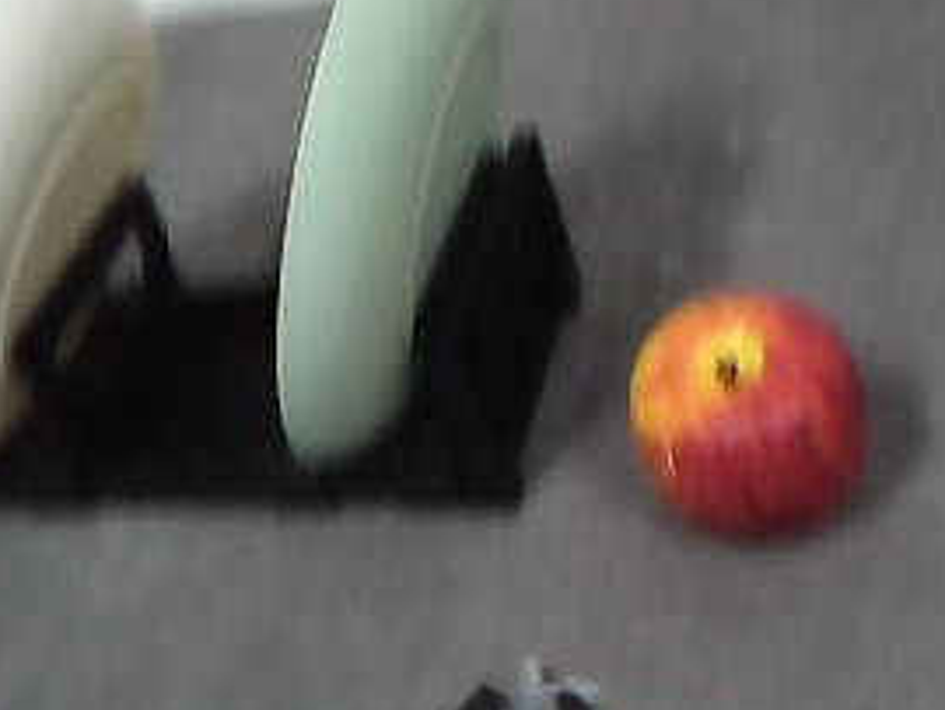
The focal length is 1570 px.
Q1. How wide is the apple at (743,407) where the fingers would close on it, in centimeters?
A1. 6.8

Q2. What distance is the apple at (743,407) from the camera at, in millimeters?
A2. 451

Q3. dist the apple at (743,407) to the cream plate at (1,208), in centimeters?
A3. 23.3

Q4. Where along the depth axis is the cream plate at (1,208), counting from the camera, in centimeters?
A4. 48.2

